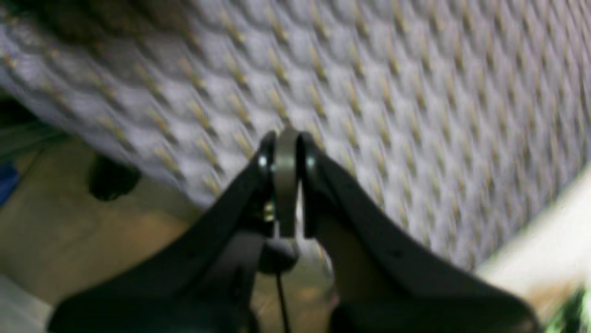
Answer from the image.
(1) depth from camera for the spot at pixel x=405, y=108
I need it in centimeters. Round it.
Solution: About 20 cm.
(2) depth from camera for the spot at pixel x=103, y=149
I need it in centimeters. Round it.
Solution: About 17 cm.
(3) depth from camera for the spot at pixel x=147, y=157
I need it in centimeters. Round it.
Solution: About 18 cm.
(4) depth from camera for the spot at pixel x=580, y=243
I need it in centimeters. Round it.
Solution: About 29 cm.
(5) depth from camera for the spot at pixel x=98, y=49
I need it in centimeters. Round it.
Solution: About 15 cm.
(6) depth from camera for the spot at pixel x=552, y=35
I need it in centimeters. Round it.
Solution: About 20 cm.
